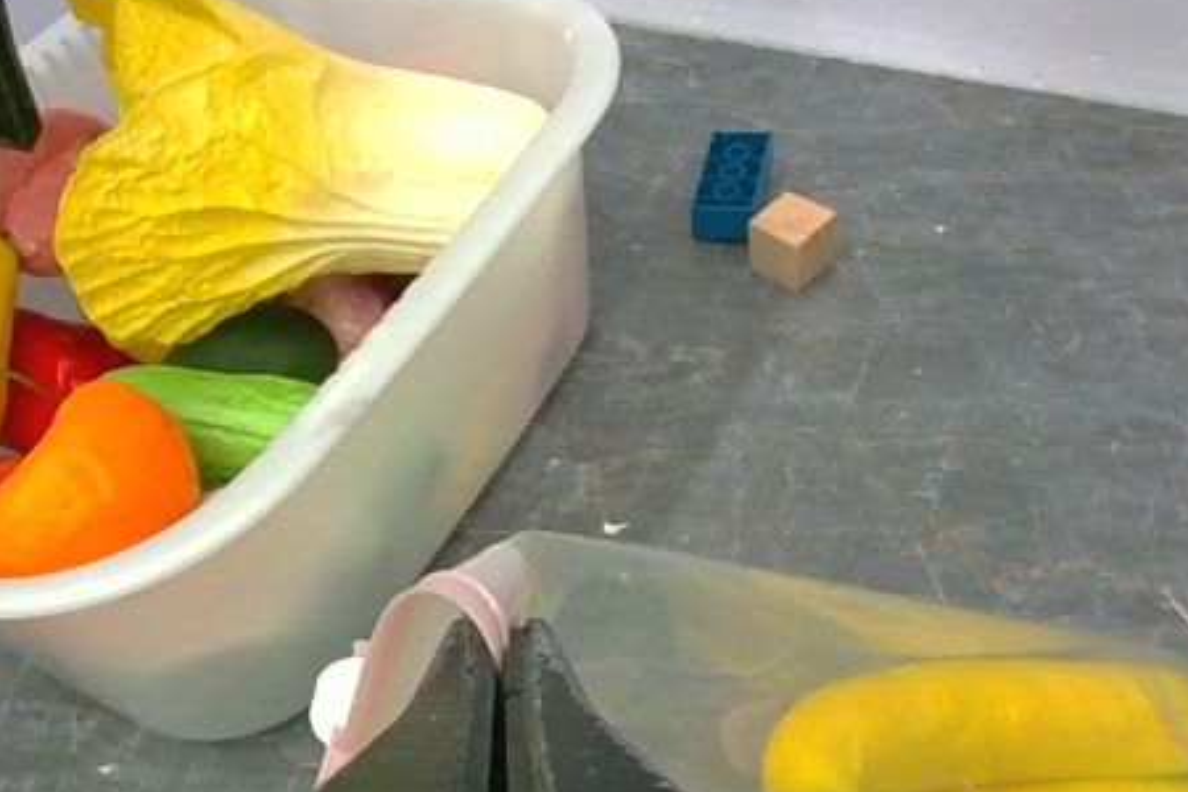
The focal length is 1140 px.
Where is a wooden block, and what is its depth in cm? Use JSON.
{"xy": [795, 225], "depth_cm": 53.1}
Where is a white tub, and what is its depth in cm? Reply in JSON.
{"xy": [196, 627], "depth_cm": 37.0}
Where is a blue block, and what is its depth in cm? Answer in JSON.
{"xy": [732, 178], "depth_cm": 57.5}
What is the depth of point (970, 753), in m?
0.34
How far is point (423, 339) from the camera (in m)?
0.36
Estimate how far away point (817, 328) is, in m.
0.53
